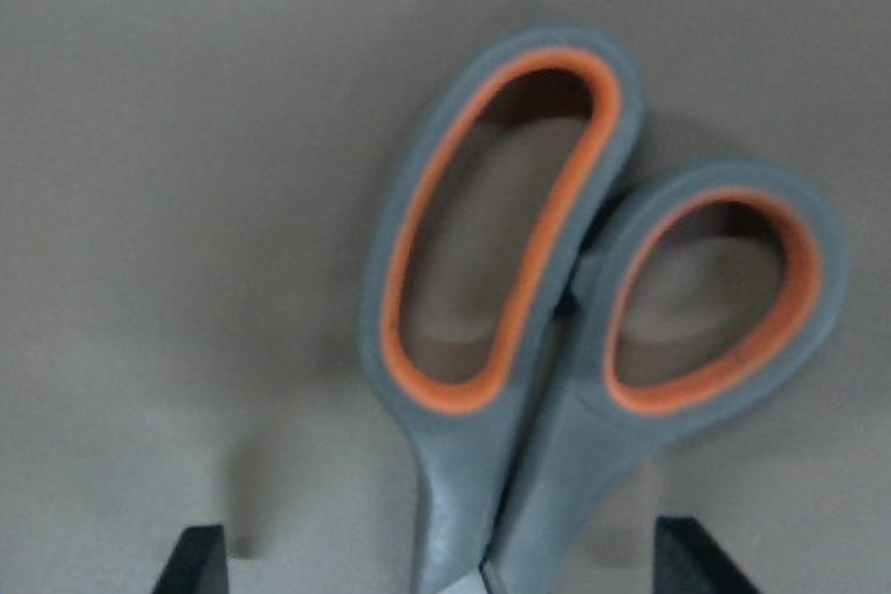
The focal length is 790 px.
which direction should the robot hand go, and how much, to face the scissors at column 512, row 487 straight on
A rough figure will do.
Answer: Right by 1 cm, then up by 2 cm.
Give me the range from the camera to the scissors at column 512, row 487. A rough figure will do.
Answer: Approx. 15 cm.
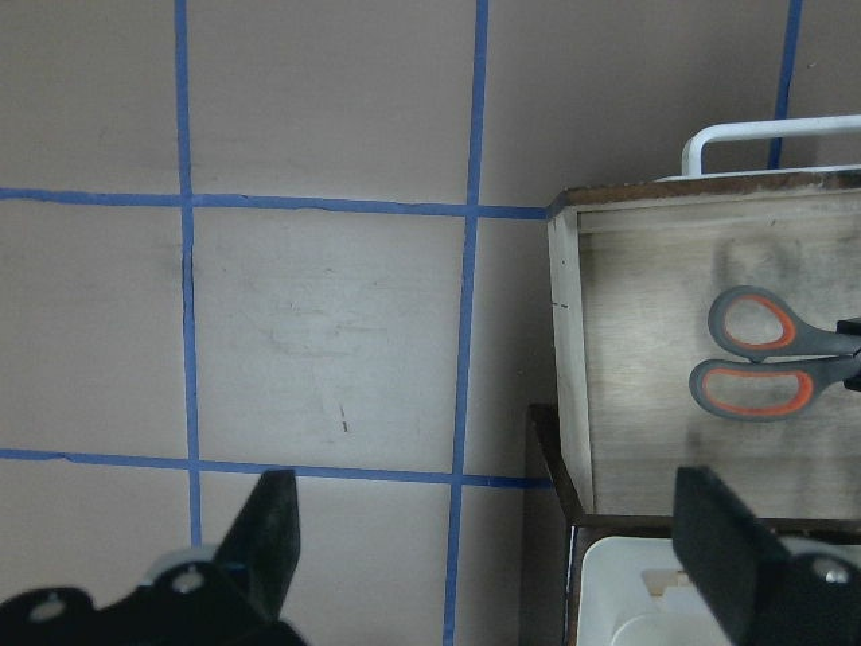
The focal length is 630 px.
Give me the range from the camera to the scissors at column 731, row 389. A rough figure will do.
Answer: Approx. 42 cm.
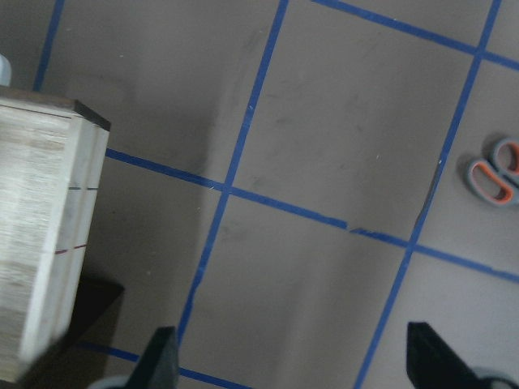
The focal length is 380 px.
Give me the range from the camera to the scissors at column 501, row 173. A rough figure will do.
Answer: Approx. 45 cm.
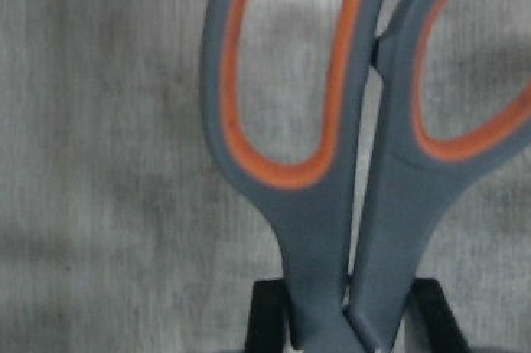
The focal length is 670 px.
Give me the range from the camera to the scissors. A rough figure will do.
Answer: Approx. 13 cm.
